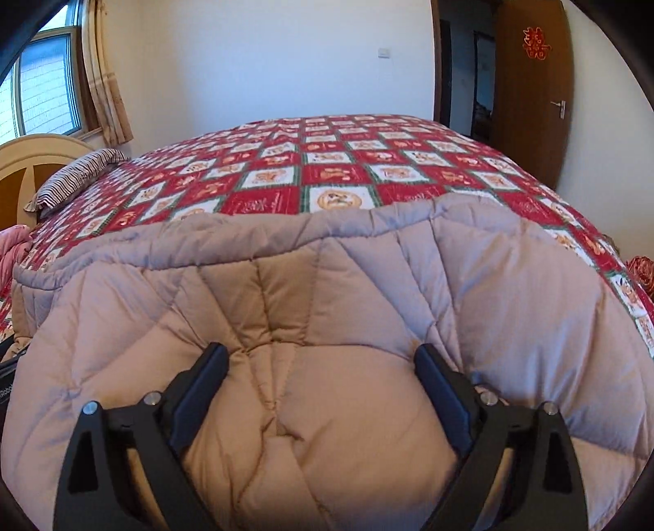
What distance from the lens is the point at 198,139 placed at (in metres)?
0.90

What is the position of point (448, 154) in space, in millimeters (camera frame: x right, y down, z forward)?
(265, -256, 421)

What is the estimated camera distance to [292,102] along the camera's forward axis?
1.51 meters

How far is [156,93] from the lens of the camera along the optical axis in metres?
1.21

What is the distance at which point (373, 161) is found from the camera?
1.259 feet

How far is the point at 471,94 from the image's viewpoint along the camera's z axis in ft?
8.18

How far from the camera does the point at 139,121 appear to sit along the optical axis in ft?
4.11

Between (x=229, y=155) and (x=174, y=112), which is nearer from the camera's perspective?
(x=229, y=155)

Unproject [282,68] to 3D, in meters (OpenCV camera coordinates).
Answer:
(-0.266, -1.513, 1.310)

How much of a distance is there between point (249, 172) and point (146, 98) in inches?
74.67

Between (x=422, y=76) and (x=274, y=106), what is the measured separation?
120.1 cm

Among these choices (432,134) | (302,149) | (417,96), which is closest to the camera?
(302,149)

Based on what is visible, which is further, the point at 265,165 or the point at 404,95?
the point at 404,95

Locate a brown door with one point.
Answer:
(531, 90)

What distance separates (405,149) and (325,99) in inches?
59.55

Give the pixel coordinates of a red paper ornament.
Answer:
(536, 43)

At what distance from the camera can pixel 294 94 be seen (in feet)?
4.80

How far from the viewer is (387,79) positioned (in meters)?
1.41

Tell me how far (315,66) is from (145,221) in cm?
178.3
